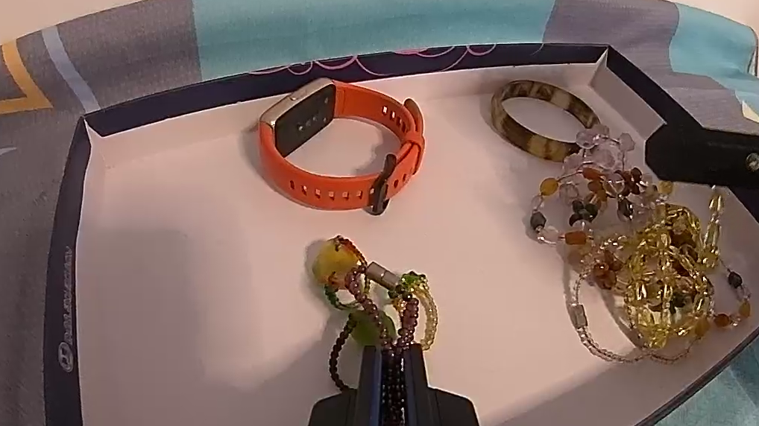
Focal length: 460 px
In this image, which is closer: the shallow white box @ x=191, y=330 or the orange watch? shallow white box
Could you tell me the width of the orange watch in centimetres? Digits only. 6.5
